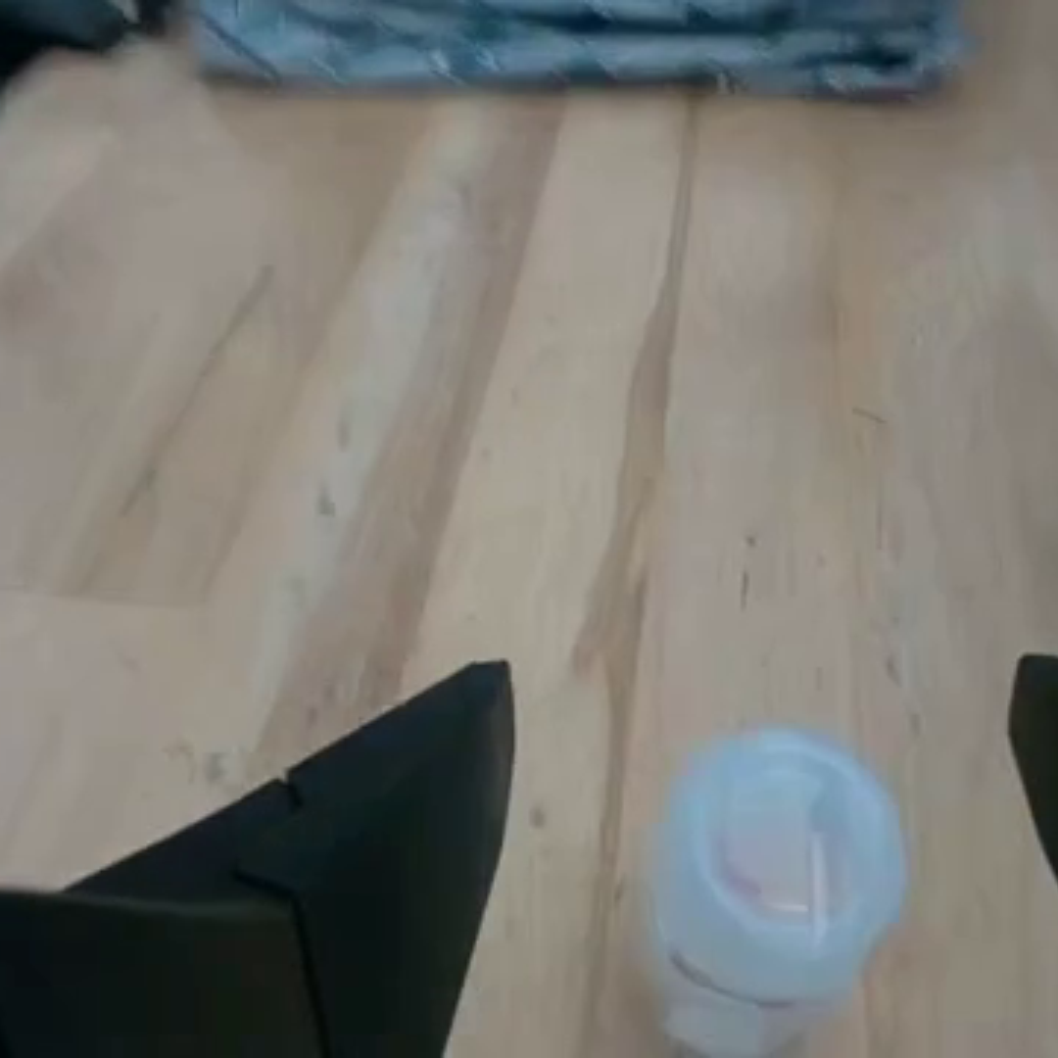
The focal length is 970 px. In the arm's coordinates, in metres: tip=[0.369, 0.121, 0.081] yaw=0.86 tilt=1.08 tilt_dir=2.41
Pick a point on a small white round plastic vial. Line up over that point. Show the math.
Small white round plastic vial: at (777, 871)
Spot straight below the gripper: (743, 795)
Gap right in the picture ≈ 0.004 m
Gap up in the picture ≈ -0.010 m
Picture right, in the arm's axes = (cos(yaw), sin(yaw)) = (cos(0.86), sin(0.86)) = (0.652, 0.758)
Picture up, in the arm's axes = (-sin(yaw), cos(yaw)) = (-0.758, 0.652)
Move = gap right · picture right + gap up · picture up = 0.004 · (0.652, 0.758) + (-0.010) · (-0.758, 0.652) = (0.010, -0.003) m
New position = tip + move = (0.369, 0.121) + (0.010, -0.003) = (0.379, 0.118) m
Distance to move = √(0.010² + (-0.003)²) = 0.010 m
Lined up before the move (within 0.02 m)? 0.010 < 0.02, so yes
